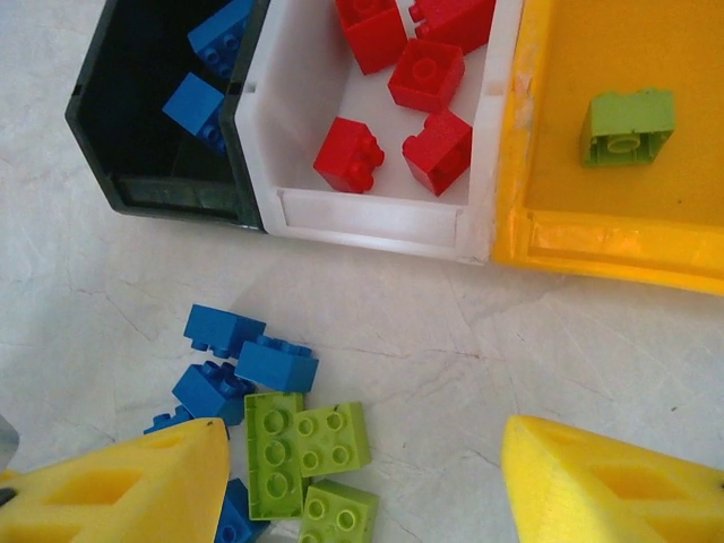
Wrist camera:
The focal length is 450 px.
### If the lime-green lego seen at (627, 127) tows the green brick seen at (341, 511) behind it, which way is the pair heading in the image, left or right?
Right

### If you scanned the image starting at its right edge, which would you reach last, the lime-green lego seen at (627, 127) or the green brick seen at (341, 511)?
The green brick

